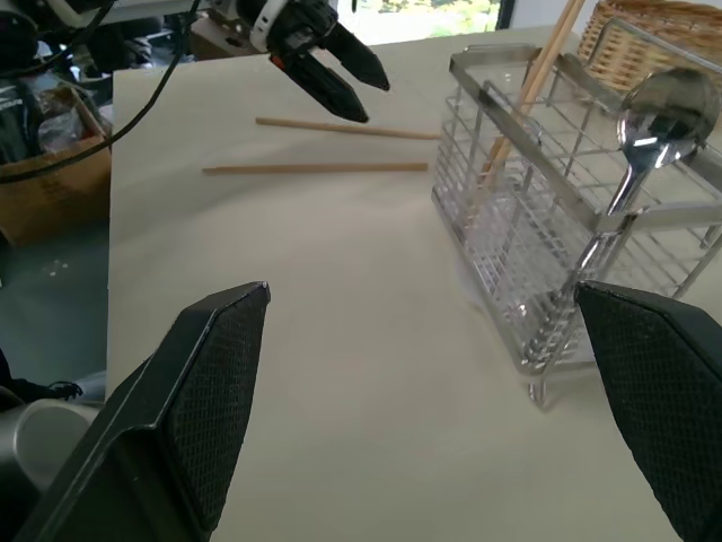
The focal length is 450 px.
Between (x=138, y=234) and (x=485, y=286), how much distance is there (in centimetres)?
28.6

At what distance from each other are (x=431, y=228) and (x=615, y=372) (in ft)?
0.997

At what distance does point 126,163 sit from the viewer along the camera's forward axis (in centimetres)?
44.9

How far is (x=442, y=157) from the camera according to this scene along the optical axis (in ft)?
1.196

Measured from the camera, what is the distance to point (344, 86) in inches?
14.27

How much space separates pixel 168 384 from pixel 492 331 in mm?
276

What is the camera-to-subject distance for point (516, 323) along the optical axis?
274 millimetres

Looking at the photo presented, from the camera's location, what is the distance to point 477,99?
27.5cm

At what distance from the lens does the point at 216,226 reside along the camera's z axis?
0.382m

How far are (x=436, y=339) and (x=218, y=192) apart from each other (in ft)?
0.811

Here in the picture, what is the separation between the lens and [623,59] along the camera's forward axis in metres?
0.505

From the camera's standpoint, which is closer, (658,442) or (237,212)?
(658,442)

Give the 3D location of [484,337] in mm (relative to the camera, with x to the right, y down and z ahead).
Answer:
(87, 46, 304)

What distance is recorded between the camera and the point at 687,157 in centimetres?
22.3

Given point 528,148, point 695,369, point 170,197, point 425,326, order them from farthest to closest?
point 170,197 > point 425,326 > point 528,148 > point 695,369

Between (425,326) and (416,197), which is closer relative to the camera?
(425,326)

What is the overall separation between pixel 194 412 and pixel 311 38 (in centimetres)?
37.1

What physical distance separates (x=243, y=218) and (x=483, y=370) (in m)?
0.237

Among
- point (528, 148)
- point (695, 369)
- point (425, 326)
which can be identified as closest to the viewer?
point (695, 369)

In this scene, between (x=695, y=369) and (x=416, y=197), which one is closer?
(x=695, y=369)

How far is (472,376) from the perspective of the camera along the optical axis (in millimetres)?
281

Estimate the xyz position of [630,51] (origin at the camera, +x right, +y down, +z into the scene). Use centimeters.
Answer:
(31.0, -24.9, 49.9)

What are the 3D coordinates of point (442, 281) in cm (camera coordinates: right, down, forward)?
(6.5, 0.9, 34.0)
